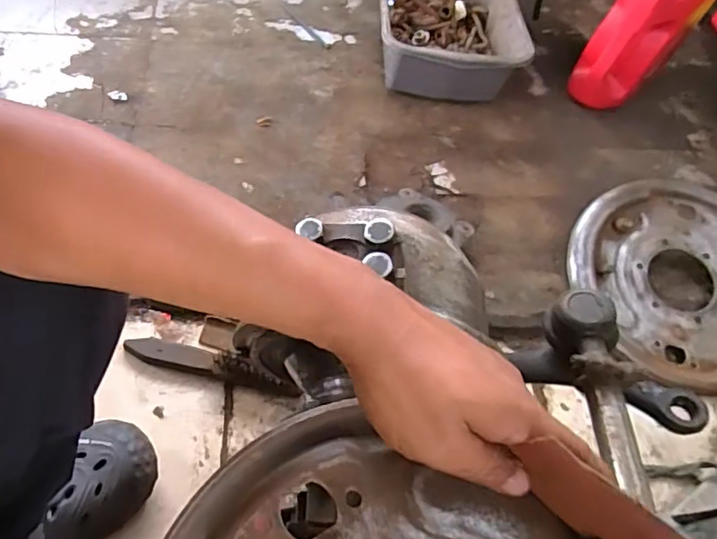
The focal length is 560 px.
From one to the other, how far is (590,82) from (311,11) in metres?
0.549

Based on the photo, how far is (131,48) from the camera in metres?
0.992

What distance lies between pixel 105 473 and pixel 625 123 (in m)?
1.031

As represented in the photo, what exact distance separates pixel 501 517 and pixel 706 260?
28.08 inches

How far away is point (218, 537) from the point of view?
298 mm

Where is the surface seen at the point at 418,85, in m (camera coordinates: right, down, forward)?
(0.095, -0.335, 1.041)

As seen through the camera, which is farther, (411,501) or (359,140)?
(359,140)

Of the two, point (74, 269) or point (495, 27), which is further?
point (495, 27)

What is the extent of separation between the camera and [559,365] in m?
0.478

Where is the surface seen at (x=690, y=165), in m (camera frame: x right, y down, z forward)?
(0.546, -0.184, 1.102)

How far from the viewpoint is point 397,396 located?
0.274 m

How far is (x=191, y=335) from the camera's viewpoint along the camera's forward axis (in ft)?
2.404

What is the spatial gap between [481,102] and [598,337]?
726mm

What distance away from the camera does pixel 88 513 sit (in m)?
0.544

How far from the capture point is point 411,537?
31.8 cm

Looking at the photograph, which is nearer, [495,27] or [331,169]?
[331,169]

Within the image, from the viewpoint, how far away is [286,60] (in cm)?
106.6

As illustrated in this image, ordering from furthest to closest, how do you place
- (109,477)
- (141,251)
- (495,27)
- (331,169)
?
1. (495,27)
2. (331,169)
3. (109,477)
4. (141,251)

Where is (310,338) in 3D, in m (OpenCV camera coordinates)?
(-0.027, 0.034, 0.288)

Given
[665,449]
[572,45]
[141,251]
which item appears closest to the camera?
[141,251]

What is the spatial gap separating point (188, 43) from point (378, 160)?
44.8 centimetres

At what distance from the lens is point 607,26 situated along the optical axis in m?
1.032

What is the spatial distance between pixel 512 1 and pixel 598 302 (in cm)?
85.0
